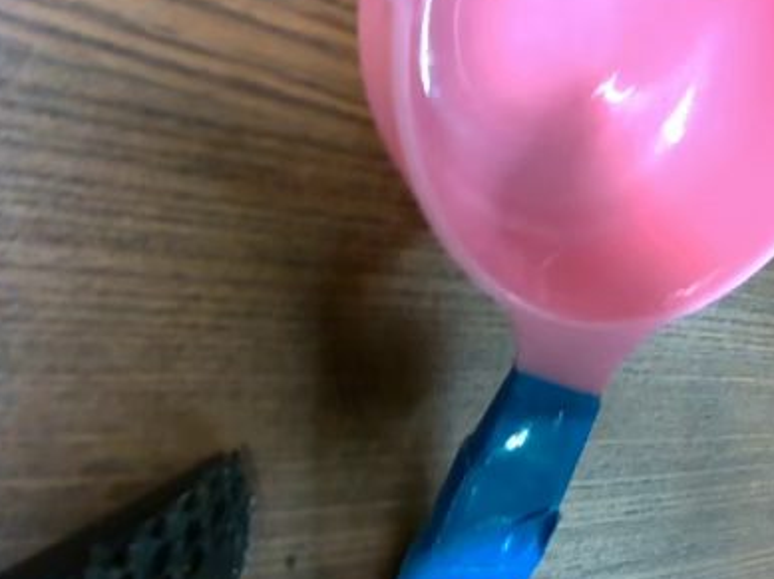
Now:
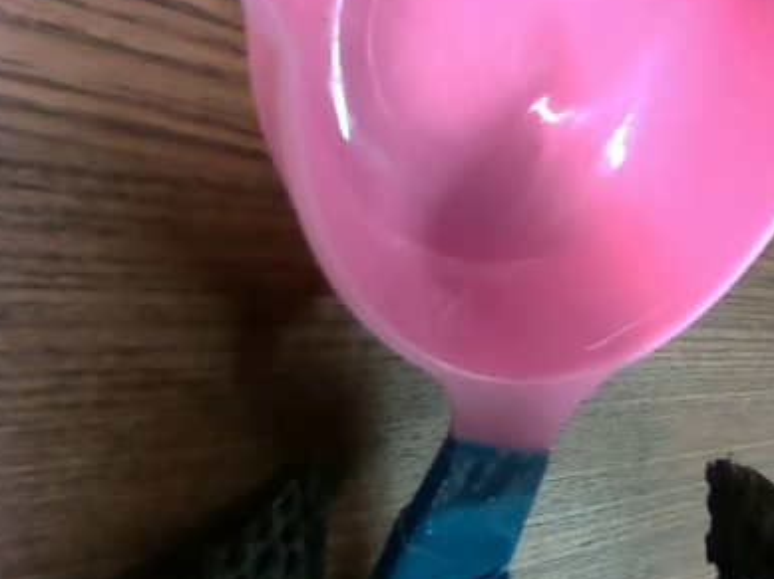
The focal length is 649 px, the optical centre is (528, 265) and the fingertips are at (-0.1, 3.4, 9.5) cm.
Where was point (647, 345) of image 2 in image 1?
[696, 303]
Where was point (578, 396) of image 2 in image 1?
[631, 345]
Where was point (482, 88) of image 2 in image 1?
[552, 67]
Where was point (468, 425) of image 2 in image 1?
[531, 360]
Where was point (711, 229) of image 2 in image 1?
[758, 200]
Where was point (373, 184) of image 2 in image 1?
[454, 145]
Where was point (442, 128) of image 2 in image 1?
[516, 101]
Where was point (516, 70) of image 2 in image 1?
[583, 53]
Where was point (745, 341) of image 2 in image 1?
out of view
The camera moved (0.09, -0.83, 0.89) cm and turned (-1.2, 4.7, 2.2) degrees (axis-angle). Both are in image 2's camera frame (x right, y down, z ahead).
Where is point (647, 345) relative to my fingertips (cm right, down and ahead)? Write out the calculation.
Same point in image 1: (696, 303)
Lens distortion: small
With the camera's turn undone = (696, 303) rotated by (1.2, -4.7, -2.2) degrees = (641, 283)
Shift in y = 283 - 345 = -62 px
Pixels from centre = 283 - 265 = 18 px
Depth = (focal length × move down - pixels from centre × move ahead) / shift = (649 × (-0.83) - 18 × 0.89) / (-62) = (-538.67 - 16.02) / (-62) = -554.69 / (-62) = 8.9 cm
Right of the camera = (x - centre x) × depth / focal length = (647 - 528) × 8.9 / 649 = 1.6 cm
Down from the camera = (y - centre y) × depth / focal length = (345 - 265) × 8.9 / 649 = 1.1 cm
From the fingertips = (right, down, depth) - fingertips = (1.6, 1.1, 8.9) - (-0.1, 3.4, 9.5) = (1.7, -2.3, -0.6) cm
Between the fingers? no
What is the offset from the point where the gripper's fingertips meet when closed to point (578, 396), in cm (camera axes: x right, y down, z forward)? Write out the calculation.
Same point in image 1: (631, 345)
Lens distortion: small
With the camera's turn undone = (631, 345) rotated by (1.2, -4.7, -2.2) degrees = (580, 328)
Shift in y = 328 - 396 = -68 px
Pixels from centre = 328 - 265 = 63 px
Depth = (focal length × move down - pixels from centre × move ahead) / shift = (649 × (-0.83) - 63 × 0.89) / (-68) = (-538.67 - 56.07) / (-68) = -594.74 / (-68) = 8.7 cm
Right of the camera = (x - centre x) × depth / focal length = (578 - 528) × 8.7 / 649 = 0.7 cm
Down from the camera = (y - centre y) × depth / focal length = (396 - 265) × 8.7 / 649 = 1.8 cm
From the fingertips = (right, down, depth) - fingertips = (0.7, 1.8, 8.7) - (-0.1, 3.4, 9.5) = (0.8, -1.6, -0.8) cm
Between the fingers? maybe
